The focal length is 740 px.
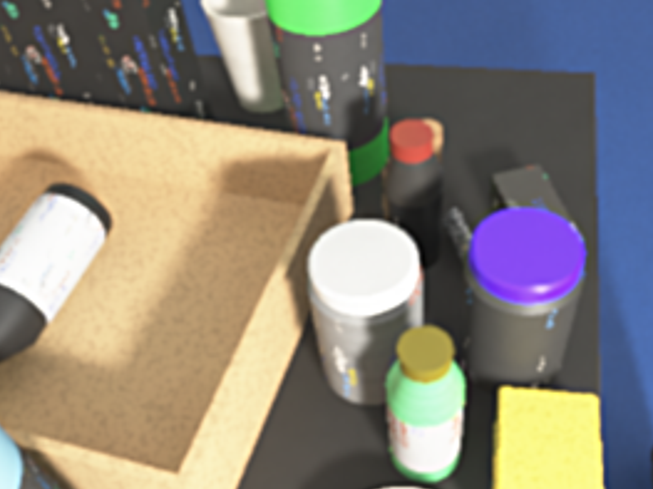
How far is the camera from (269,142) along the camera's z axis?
610 millimetres

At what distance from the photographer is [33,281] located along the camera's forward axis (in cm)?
55.7

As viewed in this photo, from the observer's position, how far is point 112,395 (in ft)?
1.780

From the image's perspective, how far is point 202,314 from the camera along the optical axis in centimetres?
58.5

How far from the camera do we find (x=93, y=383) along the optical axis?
552mm

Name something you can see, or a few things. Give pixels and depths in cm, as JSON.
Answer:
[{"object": "cup", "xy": [244, 38], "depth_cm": 67.9}, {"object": "sponge", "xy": [547, 472], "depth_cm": 43.3}, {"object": "bottle", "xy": [425, 405], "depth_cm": 40.7}]

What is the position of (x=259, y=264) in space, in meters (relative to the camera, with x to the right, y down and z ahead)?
(-0.054, 0.017, 0.613)

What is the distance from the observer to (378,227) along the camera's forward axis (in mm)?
465

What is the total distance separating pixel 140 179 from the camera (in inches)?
27.47

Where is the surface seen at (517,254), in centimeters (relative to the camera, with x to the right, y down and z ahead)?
(11.4, 0.6, 43.5)

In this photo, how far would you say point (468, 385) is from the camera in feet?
1.704
